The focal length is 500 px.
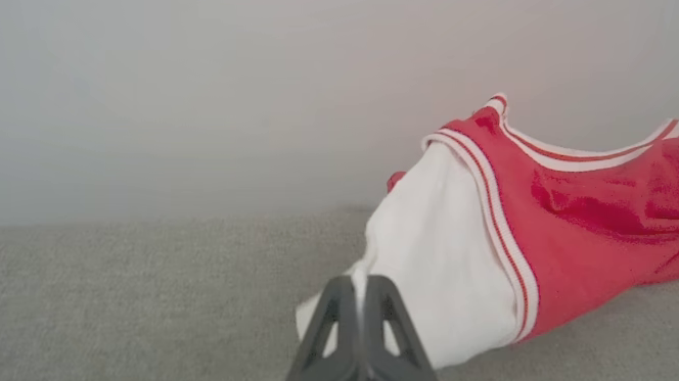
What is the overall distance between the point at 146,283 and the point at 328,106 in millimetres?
190

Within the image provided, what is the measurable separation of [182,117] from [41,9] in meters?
0.107

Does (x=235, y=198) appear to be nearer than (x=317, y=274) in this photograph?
No

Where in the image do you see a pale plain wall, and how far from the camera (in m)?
(122, 7), 0.315 m

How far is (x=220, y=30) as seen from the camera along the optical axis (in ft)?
1.092

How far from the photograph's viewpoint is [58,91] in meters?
0.348

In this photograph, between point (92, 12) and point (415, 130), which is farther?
point (415, 130)

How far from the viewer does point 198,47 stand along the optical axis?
33.9cm

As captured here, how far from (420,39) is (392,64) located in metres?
0.027

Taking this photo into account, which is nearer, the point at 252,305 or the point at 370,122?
the point at 252,305

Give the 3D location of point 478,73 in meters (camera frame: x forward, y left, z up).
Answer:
(0.382, -0.105, 0.090)

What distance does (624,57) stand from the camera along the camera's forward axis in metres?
0.389

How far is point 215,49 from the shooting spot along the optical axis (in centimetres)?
34.2

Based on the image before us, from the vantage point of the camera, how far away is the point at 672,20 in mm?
371

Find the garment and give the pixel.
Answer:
[633,202]

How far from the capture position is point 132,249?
0.278 m

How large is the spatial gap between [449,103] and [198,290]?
0.243 m

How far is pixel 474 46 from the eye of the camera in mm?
364

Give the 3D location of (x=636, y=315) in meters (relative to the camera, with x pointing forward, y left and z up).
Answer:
(0.262, -0.161, -0.068)
